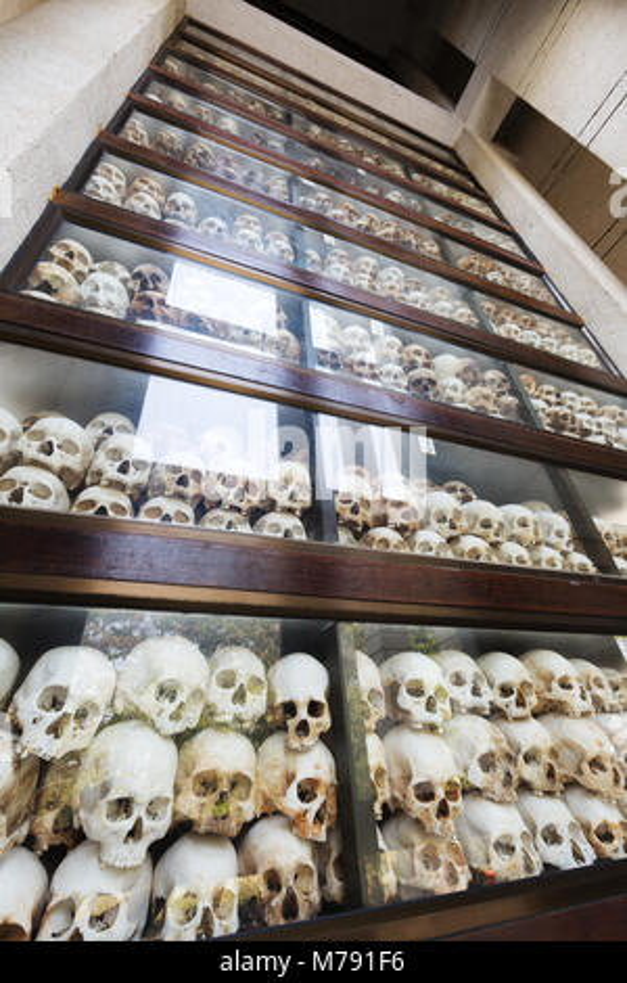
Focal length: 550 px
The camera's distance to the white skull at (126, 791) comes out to twenty-three inches.
